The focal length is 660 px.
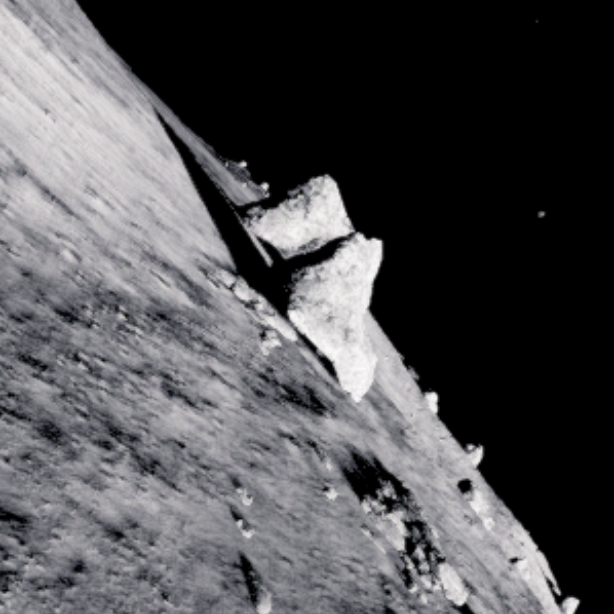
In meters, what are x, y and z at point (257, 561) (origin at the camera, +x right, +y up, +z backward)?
(-1.16, -5.42, -14.31)

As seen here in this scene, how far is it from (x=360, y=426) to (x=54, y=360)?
696 inches

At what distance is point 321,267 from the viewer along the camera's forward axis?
30.2 meters

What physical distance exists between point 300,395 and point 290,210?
63.9 ft

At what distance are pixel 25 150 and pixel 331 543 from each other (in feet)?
47.6

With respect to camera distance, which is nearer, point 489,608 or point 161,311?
point 161,311

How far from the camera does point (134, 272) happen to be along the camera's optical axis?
20.1 meters

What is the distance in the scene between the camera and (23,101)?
21354mm

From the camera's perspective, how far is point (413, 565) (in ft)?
70.4

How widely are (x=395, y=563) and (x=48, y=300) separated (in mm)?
12863

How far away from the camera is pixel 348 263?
30.8 metres

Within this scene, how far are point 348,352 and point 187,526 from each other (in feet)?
55.7

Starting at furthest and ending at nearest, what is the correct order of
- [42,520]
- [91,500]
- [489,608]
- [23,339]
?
1. [489,608]
2. [23,339]
3. [91,500]
4. [42,520]

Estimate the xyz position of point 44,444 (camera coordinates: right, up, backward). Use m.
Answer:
(-4.66, -2.41, -11.09)

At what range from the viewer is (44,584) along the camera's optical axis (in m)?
8.87

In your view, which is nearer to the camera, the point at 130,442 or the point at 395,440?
the point at 130,442

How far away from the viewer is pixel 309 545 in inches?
665

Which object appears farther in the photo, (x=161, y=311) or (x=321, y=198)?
(x=321, y=198)

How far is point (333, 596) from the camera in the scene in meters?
16.0

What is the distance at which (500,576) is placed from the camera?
33924mm

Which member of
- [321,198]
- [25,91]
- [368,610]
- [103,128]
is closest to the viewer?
[368,610]

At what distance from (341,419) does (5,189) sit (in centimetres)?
1593

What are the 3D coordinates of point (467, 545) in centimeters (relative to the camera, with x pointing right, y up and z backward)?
(690, -1065, -3166)
